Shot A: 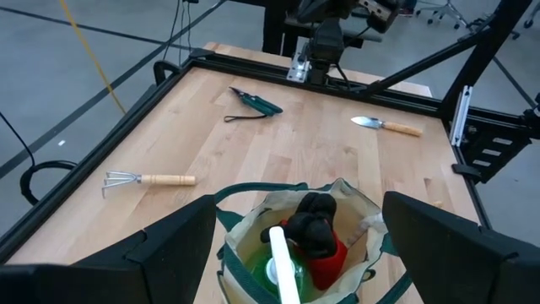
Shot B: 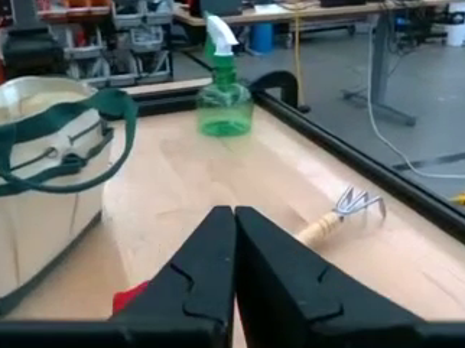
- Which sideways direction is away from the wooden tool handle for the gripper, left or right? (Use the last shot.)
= left
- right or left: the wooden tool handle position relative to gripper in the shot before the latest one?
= left
